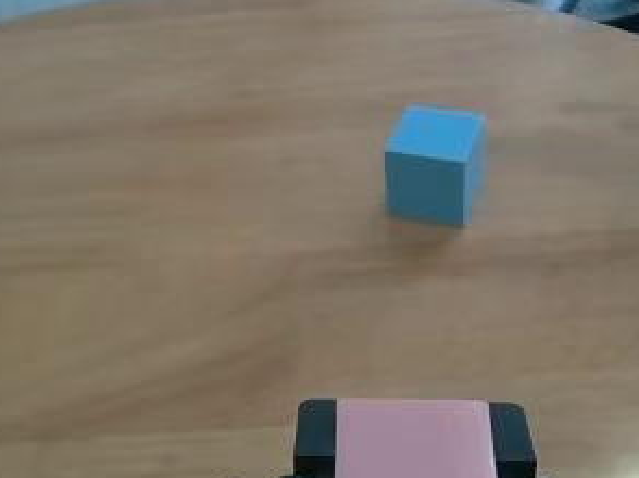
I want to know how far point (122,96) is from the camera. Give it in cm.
40.4 centimetres
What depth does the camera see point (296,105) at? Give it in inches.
15.2 inches
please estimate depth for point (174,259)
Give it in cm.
31.5 centimetres
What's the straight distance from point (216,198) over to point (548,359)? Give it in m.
0.145 metres
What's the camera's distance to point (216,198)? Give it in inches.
13.4 inches
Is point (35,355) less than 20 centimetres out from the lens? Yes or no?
No
